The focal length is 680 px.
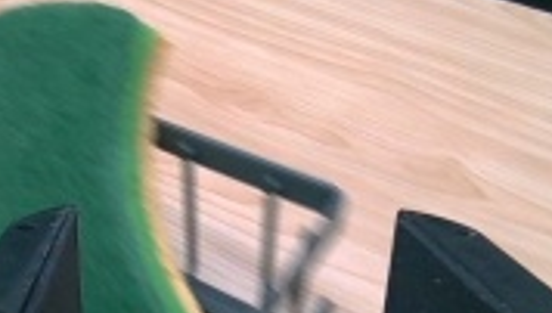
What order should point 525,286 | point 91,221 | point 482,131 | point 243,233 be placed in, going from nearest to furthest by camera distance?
point 525,286, point 91,221, point 243,233, point 482,131

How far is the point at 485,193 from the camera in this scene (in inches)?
12.82

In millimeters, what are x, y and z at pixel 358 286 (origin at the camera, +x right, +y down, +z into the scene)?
(33, 54, 281)

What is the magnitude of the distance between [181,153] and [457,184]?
0.178 meters

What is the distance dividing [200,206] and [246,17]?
0.549 feet

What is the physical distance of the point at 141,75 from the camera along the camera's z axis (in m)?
0.173

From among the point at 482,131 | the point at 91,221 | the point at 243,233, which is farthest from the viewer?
the point at 482,131

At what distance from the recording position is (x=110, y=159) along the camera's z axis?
163 millimetres

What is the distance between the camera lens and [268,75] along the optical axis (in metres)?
0.390

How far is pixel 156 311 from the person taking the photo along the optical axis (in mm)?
155

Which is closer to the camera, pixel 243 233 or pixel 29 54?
pixel 29 54

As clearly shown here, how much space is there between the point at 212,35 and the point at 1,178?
0.270m

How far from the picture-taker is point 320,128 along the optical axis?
1.172 feet

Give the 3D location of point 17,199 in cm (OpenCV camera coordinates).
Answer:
(-6.5, 1.1, 16.1)

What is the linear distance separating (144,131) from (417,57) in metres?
0.266

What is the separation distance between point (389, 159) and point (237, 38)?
132 millimetres

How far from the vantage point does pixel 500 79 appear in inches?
15.52

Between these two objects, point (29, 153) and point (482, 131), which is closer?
point (29, 153)

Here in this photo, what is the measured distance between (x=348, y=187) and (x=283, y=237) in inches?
1.76

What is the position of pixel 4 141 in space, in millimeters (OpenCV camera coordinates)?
(-69, -4, 165)

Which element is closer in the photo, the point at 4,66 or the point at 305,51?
the point at 4,66

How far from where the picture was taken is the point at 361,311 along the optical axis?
0.271 m

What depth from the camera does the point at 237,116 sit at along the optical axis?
1.188 ft
